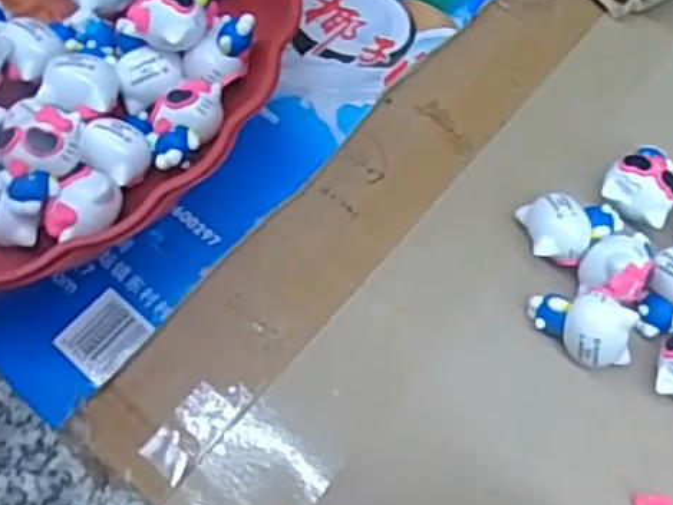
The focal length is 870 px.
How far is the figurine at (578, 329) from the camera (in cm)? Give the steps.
Edges: (528, 316), (639, 316)
Physical size ≈ 3.7 cm
Size in the image = 639 - 528 = 111 px
Depth = focal length · physical size / size in the image = 870 · 3.7 / 111 = 29.0 cm
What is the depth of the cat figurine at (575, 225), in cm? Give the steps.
Edges: (515, 220), (623, 220)
Physical size ≈ 3.9 cm
Size in the image = 623 - 515 = 108 px
Depth = focal length · physical size / size in the image = 870 · 3.9 / 108 = 31.4 cm
